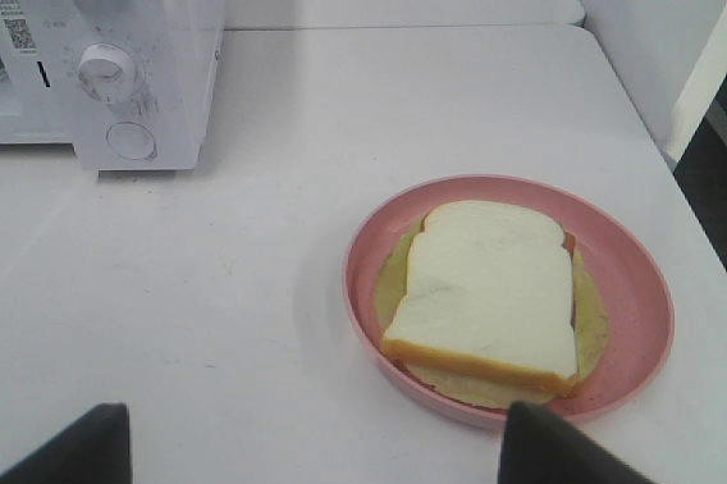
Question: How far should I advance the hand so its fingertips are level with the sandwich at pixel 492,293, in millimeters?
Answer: Estimated 259 millimeters.

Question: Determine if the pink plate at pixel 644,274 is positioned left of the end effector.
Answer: no

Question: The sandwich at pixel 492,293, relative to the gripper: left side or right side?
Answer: Looks like right.

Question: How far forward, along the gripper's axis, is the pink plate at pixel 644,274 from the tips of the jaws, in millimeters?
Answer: 301 millimeters along the approach axis.

